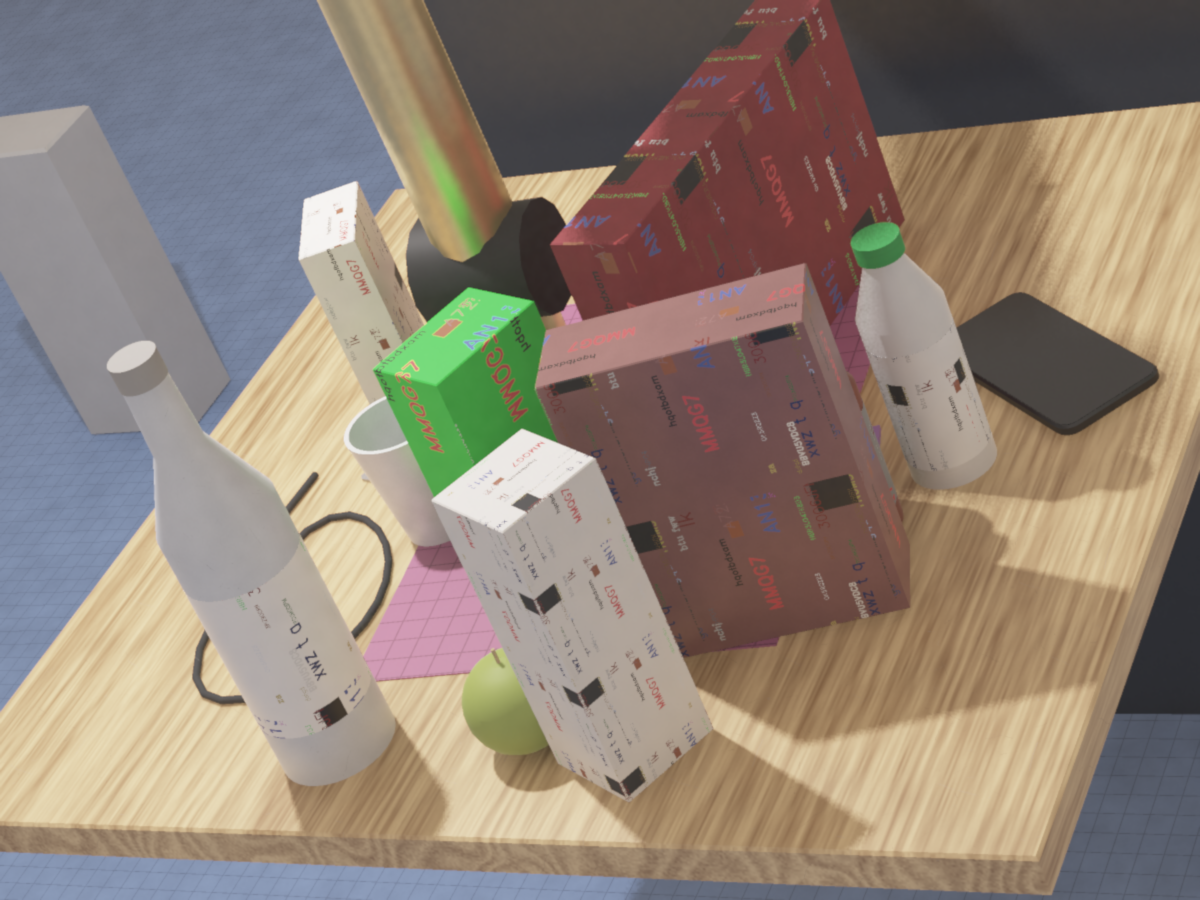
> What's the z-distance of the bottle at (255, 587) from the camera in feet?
5 ft
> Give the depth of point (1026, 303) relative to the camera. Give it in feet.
6 ft
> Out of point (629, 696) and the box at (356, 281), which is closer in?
point (629, 696)
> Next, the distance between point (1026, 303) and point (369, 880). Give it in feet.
4 ft
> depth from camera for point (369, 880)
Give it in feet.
9 ft
